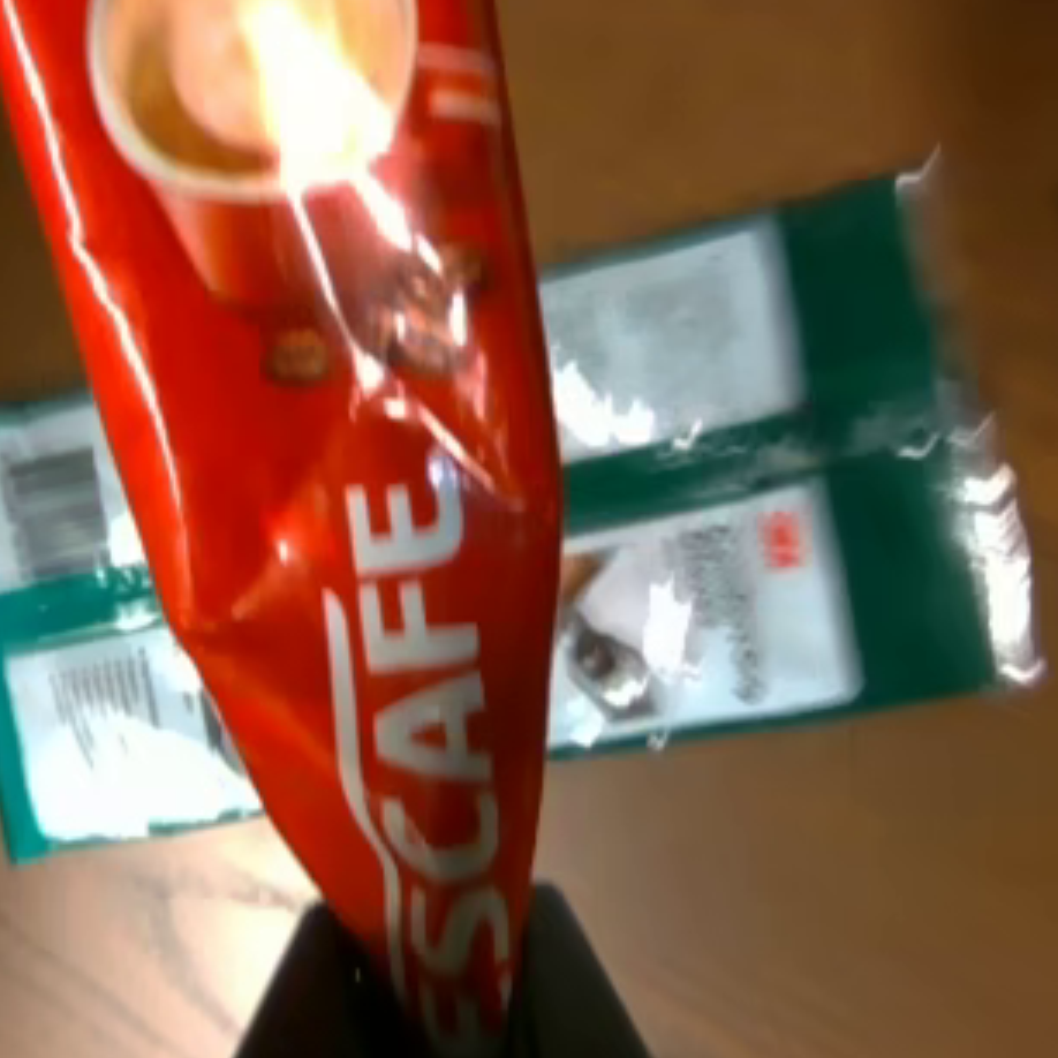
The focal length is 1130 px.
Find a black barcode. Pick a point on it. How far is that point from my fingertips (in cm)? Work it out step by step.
Where the fingertips would meet: at (412, 988), depth ≈ 9.5 cm
Black barcode: at (53, 492), depth ≈ 34.3 cm
Ahead = object depth - fingertip depth = 34.3 - 9.5 = 24.8 cm
Right of the fingertips ≈ -11.1 cm
Down from the fingertips ≈ -6.0 cm
Distance = sqrt(ahead^2 + right^2 + down^2) = sqrt(24.8^2 + (-11.1)^2 + (-6.0)^2) = 27.8 cm
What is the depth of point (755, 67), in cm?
29.4
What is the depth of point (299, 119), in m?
0.070
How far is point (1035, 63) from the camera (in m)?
0.282
